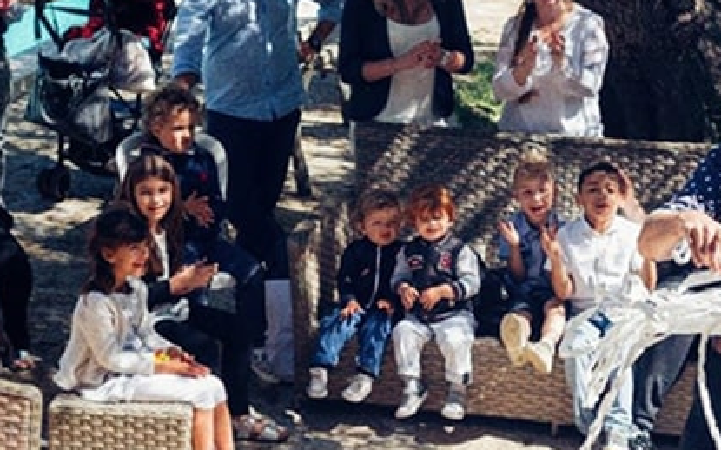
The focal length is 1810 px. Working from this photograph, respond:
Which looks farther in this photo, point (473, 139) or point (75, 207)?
point (75, 207)

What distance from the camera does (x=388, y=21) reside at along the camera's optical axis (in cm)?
803

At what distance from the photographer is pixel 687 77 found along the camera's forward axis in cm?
896

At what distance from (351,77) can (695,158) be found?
1.56 m

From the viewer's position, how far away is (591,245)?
7071mm

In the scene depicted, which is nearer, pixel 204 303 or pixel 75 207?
pixel 204 303

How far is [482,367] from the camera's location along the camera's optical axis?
279 inches

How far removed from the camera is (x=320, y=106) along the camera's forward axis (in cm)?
1215

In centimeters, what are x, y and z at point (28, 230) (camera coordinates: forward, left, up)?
(940, 174, -3)

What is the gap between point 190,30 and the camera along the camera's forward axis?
785cm

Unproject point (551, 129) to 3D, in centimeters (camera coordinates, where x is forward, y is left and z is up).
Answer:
(799, -84, 42)

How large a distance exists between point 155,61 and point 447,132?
3294 mm

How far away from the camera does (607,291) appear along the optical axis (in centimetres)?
704

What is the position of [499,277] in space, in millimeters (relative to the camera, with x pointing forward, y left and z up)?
(7326, -559, -210)

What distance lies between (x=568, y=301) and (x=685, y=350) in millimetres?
524

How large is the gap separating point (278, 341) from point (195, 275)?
2.82 feet

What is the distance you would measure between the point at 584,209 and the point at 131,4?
4.18 metres

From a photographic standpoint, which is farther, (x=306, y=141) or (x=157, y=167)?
(x=306, y=141)

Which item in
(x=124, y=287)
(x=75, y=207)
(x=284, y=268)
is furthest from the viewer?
(x=75, y=207)

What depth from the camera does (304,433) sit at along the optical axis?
7135mm

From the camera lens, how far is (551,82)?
789 centimetres

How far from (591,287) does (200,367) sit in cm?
159

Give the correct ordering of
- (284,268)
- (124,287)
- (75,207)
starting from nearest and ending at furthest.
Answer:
1. (124,287)
2. (284,268)
3. (75,207)
